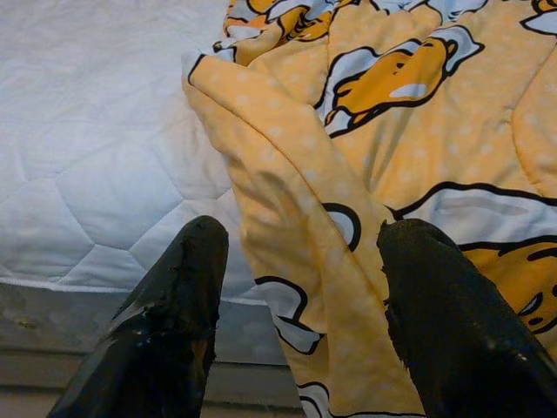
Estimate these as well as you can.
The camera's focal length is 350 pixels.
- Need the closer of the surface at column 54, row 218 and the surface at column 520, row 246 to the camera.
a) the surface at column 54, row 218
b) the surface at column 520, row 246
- b
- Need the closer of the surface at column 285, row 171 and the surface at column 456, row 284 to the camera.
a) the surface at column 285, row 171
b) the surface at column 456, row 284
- b
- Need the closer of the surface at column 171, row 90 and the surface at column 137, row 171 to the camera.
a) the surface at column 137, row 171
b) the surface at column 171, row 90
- a
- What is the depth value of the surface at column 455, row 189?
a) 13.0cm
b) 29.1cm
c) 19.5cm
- b
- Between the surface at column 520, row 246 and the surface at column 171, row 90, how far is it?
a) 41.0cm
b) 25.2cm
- a
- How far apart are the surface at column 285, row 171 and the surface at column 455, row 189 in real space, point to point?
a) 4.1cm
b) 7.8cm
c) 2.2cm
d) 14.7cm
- d
